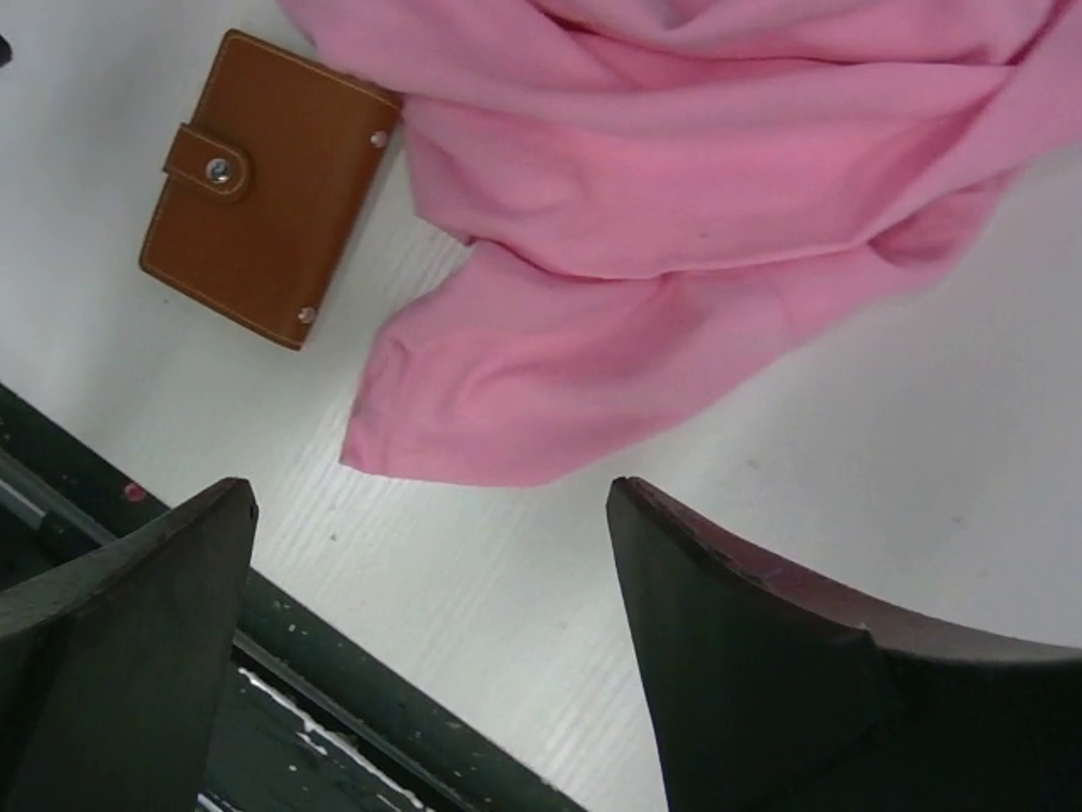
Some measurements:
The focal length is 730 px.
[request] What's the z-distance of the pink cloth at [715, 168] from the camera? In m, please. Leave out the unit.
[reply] 0.241
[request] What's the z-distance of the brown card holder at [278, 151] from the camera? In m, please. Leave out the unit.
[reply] 0.281
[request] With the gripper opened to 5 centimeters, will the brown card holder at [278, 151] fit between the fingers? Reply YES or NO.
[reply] NO
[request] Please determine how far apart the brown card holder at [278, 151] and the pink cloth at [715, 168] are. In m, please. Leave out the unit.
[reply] 0.160
